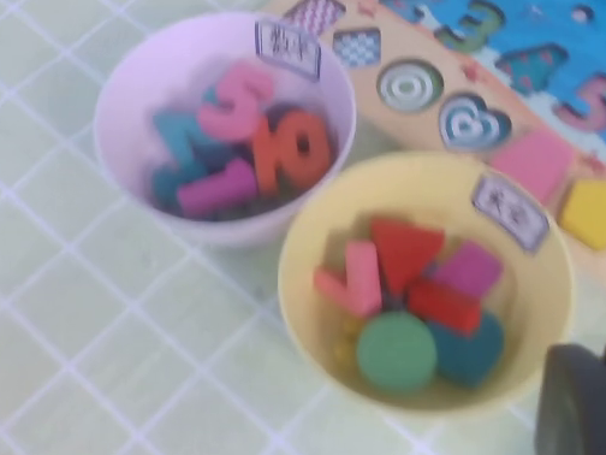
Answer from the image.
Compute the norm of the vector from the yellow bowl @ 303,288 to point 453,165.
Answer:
8.7 centimeters
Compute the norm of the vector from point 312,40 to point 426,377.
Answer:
16.9 centimeters
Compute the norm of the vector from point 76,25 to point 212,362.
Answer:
22.5 centimeters
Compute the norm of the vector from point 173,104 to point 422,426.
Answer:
19.8 centimeters
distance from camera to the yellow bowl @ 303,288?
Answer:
31.7 centimeters
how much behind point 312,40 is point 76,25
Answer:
8.0 centimeters
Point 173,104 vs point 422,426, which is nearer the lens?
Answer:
point 422,426
